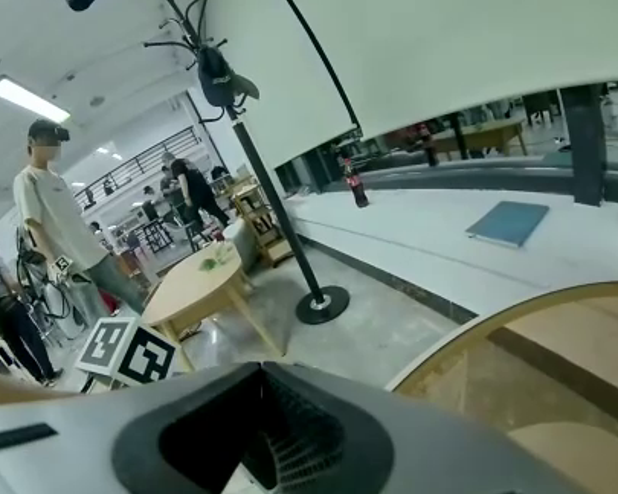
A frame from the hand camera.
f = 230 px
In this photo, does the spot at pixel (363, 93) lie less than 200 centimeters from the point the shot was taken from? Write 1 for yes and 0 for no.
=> 1
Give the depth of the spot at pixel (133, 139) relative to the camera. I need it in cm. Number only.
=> 298.2
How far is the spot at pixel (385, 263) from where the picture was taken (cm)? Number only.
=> 108.4
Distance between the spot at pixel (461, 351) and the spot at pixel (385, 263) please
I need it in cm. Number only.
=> 83.2
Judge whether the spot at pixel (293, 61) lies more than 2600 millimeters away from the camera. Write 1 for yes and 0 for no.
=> 0
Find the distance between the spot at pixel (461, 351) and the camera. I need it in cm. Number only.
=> 26.8
